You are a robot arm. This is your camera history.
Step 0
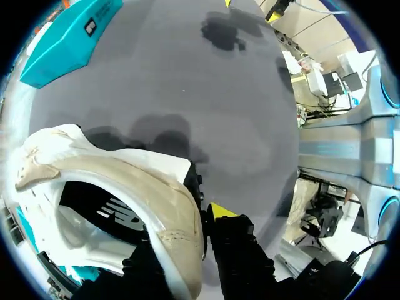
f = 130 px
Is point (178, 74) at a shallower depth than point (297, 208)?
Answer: Yep.
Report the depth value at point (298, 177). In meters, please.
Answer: 0.91
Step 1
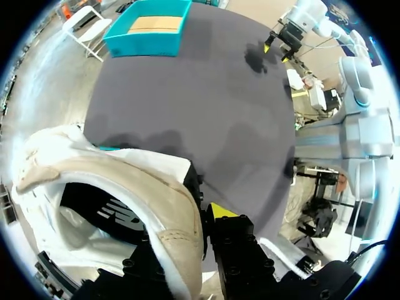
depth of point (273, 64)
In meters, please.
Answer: 0.55
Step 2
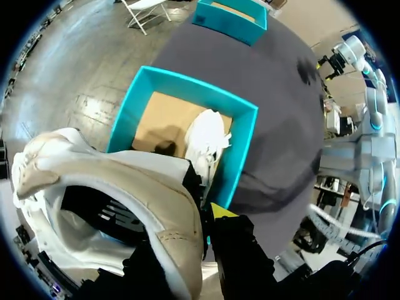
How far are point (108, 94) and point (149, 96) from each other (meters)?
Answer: 1.12
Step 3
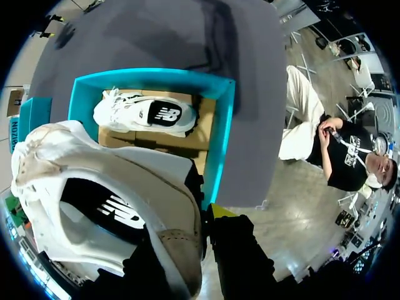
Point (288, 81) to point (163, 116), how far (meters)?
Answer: 0.86
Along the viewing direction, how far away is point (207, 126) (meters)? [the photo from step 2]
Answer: 0.34
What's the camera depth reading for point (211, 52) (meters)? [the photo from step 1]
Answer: 0.47
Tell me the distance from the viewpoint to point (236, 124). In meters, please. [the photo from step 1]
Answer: 0.49
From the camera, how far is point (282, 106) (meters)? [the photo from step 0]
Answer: 0.32
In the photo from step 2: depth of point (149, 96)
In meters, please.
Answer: 0.36
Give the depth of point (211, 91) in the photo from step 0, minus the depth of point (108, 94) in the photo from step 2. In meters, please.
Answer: -0.75
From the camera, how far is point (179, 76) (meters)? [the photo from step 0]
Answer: 0.26
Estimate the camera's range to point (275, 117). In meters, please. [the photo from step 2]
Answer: 0.46
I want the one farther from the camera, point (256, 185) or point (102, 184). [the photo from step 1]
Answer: point (256, 185)
